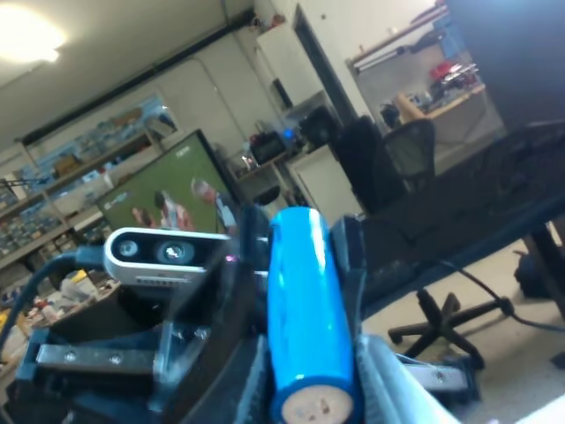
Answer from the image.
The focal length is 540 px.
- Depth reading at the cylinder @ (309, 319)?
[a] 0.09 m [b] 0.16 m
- a
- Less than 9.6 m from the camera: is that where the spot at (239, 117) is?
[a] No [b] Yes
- b
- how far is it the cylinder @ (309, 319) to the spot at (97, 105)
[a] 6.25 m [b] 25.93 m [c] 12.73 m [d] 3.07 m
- a
